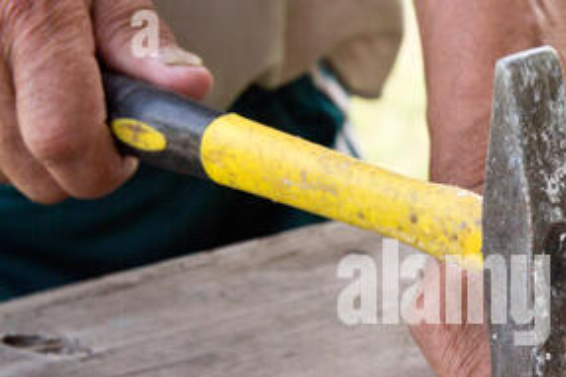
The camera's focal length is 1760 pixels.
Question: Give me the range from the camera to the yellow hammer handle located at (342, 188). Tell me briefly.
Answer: 0.561m, roughly.

